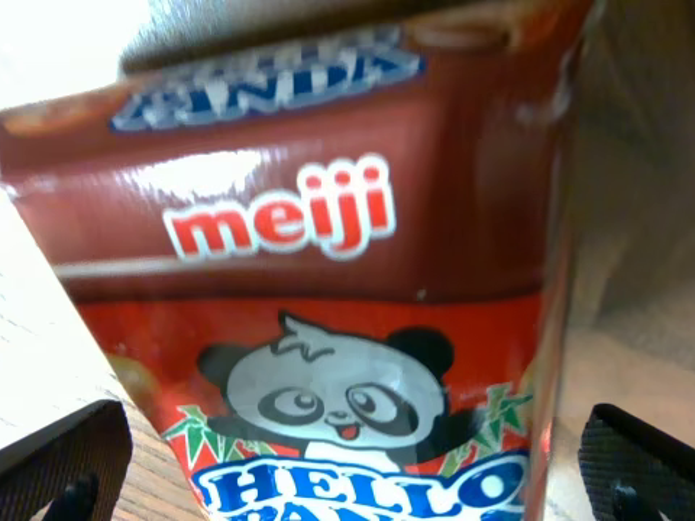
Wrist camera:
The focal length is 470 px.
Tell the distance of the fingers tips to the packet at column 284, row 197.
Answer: 6.2cm
